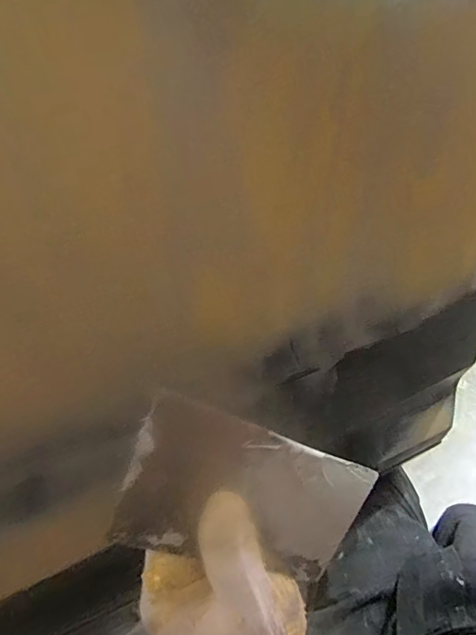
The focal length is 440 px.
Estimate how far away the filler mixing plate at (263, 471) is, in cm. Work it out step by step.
Opposite edges: (130, 459), (350, 527)
True size ~ 11.8 cm
Size in pixels = sqrt((350 - 130)**2 + (527 - 459)**2) = 230 px
Distance from the camera = focal length * true size / size in pixels = 440 * 11.8 / 230 = 22.6 cm
